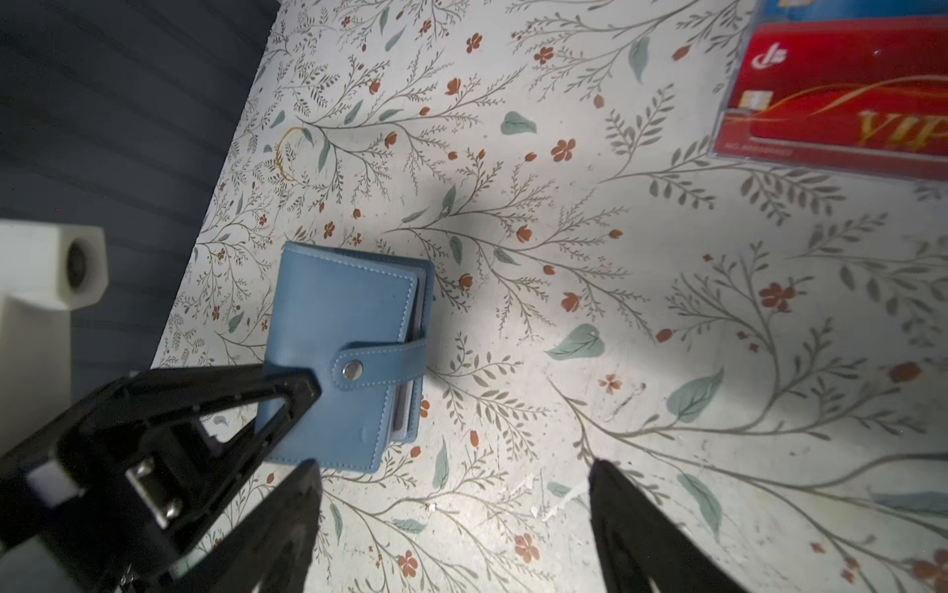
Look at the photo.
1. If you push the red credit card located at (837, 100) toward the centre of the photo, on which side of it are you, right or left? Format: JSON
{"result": "right"}
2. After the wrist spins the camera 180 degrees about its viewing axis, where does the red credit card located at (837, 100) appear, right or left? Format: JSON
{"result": "left"}
